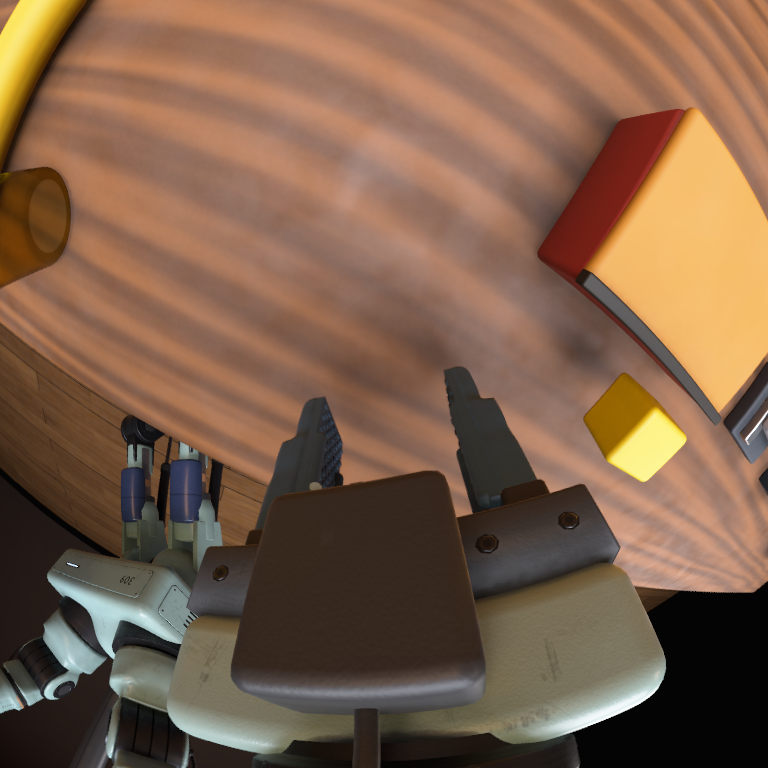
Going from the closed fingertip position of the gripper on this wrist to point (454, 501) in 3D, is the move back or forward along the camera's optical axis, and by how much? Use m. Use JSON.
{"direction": "forward", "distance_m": 0.076}

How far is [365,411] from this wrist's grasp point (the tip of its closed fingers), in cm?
4.1

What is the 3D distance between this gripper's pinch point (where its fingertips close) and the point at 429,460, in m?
0.072

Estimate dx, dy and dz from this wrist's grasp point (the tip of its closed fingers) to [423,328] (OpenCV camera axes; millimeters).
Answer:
(17, -39, 11)

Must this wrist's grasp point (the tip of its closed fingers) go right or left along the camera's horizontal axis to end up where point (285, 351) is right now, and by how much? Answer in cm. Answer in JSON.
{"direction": "left", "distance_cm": 5.5}

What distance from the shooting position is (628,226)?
0.288 ft

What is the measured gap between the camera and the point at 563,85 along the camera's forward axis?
0.101m

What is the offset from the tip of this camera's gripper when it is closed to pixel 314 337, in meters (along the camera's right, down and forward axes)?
(-0.039, -0.035, 0.016)

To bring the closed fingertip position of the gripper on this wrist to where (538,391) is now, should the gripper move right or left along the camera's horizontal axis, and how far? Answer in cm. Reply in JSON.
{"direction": "right", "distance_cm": 8.5}

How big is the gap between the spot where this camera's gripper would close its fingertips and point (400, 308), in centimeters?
4.8

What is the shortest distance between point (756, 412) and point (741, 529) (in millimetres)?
340

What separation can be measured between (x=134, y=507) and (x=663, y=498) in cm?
87.4

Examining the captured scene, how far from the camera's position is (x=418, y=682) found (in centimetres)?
2.6

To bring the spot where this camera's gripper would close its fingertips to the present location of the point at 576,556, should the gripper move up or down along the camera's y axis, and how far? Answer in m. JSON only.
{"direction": "down", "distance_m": 0.021}

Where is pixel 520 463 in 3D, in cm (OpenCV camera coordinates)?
(3.8, 2.2, 9.0)

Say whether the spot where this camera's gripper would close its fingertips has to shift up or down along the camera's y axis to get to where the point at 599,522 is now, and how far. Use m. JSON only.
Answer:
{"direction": "down", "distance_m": 0.017}

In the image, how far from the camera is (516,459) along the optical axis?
0.301ft

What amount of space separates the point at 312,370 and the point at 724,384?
223 millimetres

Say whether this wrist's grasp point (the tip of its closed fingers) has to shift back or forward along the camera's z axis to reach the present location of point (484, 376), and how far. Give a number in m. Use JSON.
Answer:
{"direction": "forward", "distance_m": 0.023}

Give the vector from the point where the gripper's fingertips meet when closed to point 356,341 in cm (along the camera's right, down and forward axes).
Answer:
(-1.7, -3.3, 1.7)
